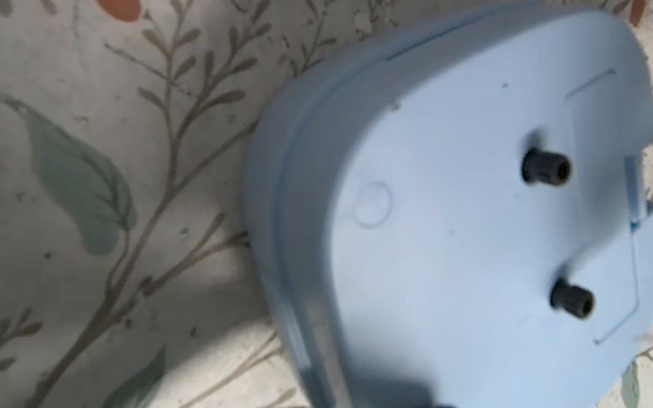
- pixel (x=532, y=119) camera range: 9.1 cm
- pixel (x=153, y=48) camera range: 9.7 cm
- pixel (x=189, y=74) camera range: 10.1 cm
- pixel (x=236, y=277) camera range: 11.6 cm
